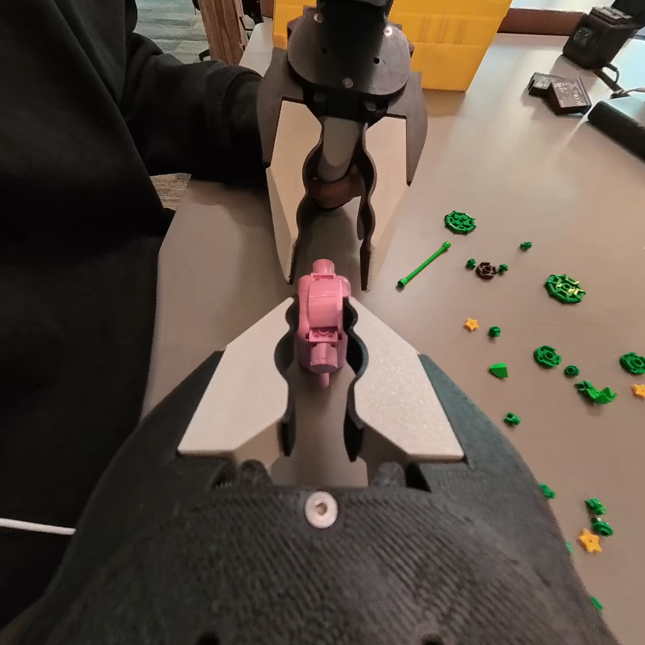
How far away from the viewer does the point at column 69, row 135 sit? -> 166 mm
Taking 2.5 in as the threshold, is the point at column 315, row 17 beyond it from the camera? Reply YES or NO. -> YES
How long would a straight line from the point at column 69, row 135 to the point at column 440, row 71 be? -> 454 mm
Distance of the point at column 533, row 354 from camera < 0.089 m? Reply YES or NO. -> NO
